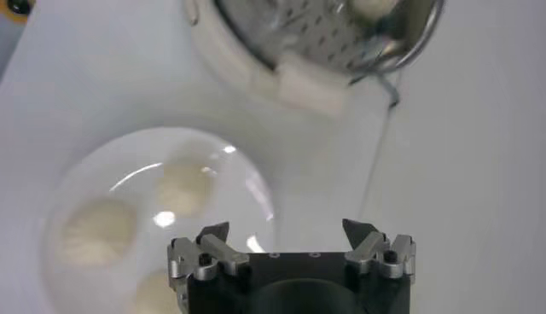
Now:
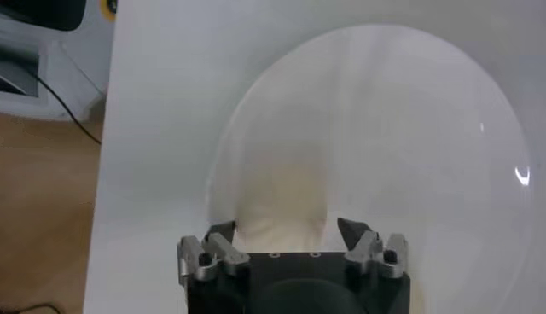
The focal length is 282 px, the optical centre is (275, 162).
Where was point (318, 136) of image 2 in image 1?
[128, 191]
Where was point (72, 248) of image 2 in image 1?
out of view
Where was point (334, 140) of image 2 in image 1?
[140, 195]
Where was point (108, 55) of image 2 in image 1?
out of view
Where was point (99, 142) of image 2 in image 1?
out of view
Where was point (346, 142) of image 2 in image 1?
[148, 197]
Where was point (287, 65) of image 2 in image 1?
[113, 145]
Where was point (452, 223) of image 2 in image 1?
hidden
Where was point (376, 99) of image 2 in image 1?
[174, 175]
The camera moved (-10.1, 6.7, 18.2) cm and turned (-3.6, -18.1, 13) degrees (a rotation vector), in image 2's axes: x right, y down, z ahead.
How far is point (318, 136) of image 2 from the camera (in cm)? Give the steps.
In image 1: (128, 191)
Lens distortion: small
Without the rotation = (128, 191) rotated by (3.6, 18.1, -13) degrees = (235, 191)
Parallax in x = 235 − 318 = -83 px
Pixels from centre = 235 − 275 = -40 px
Depth = (focal length × move right − pixels from centre × move ahead) / parallax = (282 × (-10.1) − (-40) × 18.2) / (-83) = (-2848.2 − (-728)) / (-83) = -2120.2 / (-83) = 25.5 cm
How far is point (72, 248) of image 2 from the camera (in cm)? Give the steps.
In image 1: out of view, so can't triangulate
Depth by eye ≈ 85.2 cm
